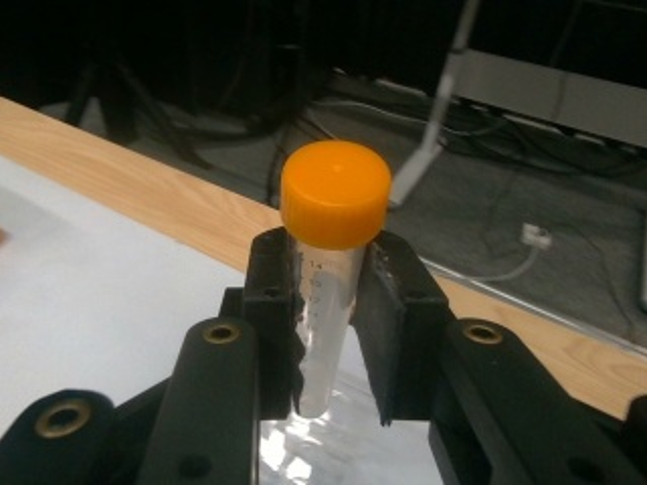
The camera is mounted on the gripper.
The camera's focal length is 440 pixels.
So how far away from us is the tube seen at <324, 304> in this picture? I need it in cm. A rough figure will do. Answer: 9 centimetres
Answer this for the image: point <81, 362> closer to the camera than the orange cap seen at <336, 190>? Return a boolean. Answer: false
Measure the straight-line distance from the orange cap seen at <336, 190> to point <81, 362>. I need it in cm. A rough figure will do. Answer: 25 centimetres
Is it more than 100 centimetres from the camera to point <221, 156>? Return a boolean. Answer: true
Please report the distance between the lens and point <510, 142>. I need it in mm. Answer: 1798 millimetres
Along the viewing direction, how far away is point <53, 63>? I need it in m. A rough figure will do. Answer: 1.34 metres
